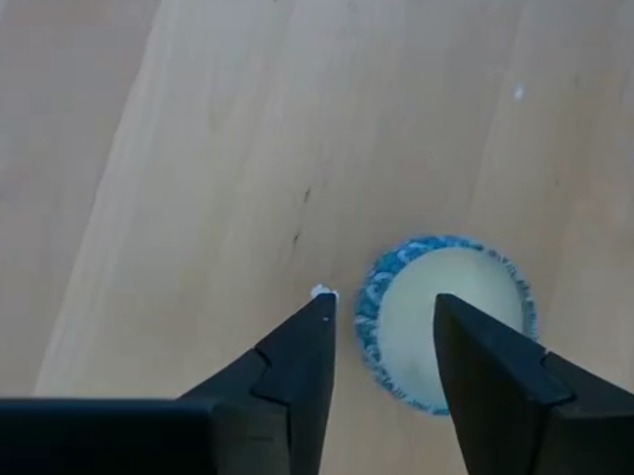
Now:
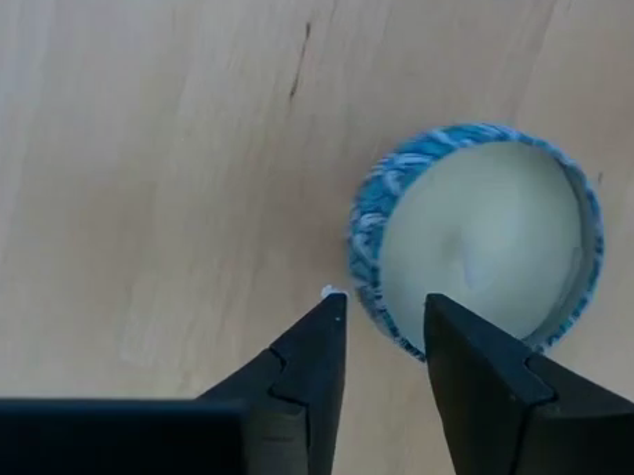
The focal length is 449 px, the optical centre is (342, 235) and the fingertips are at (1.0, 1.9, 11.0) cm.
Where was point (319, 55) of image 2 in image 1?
[316, 208]
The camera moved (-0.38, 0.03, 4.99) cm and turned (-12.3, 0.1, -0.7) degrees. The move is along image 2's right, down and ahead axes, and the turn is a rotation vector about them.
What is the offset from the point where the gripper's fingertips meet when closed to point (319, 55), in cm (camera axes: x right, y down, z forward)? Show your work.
Match in image 1: (316, 208)
Lens distortion: small
Without the rotation = (316, 208) rotated by (12.3, -0.1, 0.7) degrees = (315, 108)
Shift in y = 108 - 55 = 53 px
Pixels from centre = 108 - 235 = -127 px
Depth = (focal length * move down - pixels from centre * move ahead) / shift = (449 * 0.03 - (-127) * 4.99) / 53 = (13.47 - (-633.73)) / 53 = 647.2 / 53 = 12.2 cm
Right of the camera = (x - centre x) * depth / focal length = (319 - 342) * 12.2 / 449 = -0.6 cm
Down from the camera = (y - centre y) * depth / focal length = (55 - 235) * 12.2 / 449 = -4.9 cm
Offset = (right, down, depth) - fingertips = (-0.6, -4.9, 12.2) - (1.0, 1.9, 11.0) = (-1.6, -6.8, 1.2) cm
Between the fingers? no
